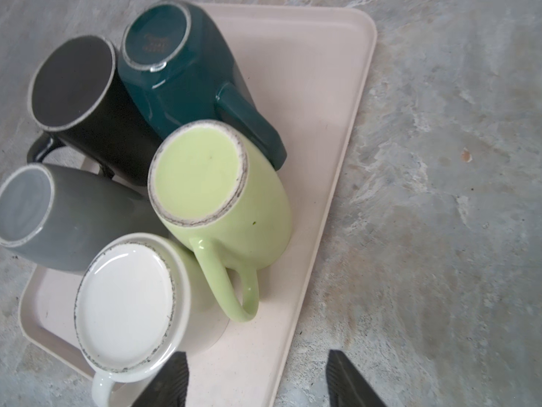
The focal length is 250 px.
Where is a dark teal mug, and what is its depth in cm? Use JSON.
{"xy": [178, 70], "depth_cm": 15.5}
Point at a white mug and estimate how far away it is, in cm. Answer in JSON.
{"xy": [148, 311], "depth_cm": 14.7}
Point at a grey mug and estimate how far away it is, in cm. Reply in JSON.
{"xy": [60, 210], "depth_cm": 15.9}
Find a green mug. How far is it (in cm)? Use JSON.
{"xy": [218, 196], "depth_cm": 13.2}
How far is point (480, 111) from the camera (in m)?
0.211
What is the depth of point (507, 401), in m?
0.164
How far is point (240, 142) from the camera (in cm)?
13.5
